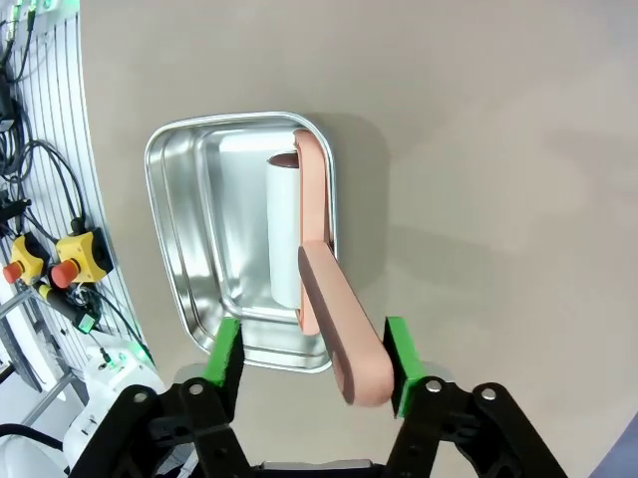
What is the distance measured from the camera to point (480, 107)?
21.0 centimetres

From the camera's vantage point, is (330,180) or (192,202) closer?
(330,180)

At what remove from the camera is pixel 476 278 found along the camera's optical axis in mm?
260

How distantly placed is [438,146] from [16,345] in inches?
45.92

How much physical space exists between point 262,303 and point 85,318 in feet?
1.58

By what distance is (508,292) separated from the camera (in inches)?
10.16

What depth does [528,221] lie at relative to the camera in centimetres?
23.2

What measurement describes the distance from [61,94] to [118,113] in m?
0.32

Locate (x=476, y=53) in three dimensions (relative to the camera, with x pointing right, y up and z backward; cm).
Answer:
(10.1, 12.5, -19.6)

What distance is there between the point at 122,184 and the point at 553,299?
0.39 m

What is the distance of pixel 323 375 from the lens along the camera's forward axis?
0.34 metres

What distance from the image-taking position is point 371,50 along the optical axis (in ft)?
0.70

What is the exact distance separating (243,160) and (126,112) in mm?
124

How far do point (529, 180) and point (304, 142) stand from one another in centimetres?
15.7

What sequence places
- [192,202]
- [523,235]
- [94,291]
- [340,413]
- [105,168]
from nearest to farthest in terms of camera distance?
[523,235], [192,202], [105,168], [340,413], [94,291]

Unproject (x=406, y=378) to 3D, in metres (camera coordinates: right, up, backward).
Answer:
(0.029, -0.045, -0.114)

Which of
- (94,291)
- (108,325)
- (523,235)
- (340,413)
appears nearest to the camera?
(523,235)

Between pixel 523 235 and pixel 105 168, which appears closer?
pixel 523 235

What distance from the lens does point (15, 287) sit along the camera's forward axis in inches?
25.76

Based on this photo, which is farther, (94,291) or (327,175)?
(94,291)

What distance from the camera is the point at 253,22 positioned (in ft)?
0.72

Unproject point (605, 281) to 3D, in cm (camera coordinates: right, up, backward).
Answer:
(23.7, -3.0, -23.2)

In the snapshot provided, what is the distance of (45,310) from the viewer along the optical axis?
702mm
